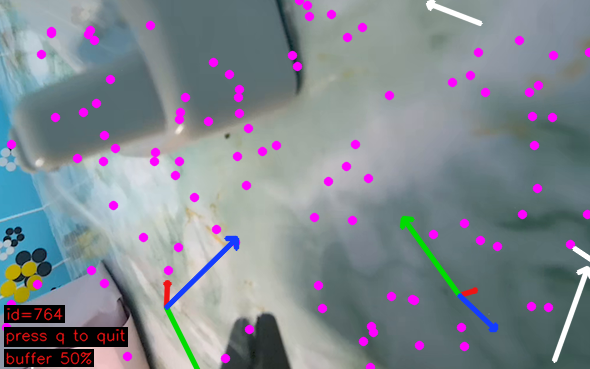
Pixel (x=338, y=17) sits 5.8 centimeters from the camera.
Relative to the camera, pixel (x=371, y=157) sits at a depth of 6.7 centimeters.
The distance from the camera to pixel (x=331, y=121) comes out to 6.9 centimeters.
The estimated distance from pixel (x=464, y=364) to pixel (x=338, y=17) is 5.7 centimeters.
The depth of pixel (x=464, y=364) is 7.3 centimeters.
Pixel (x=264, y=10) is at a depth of 6.2 centimeters.
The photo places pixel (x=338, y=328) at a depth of 9.7 centimeters.
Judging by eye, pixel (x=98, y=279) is 31.5 centimeters from the camera.
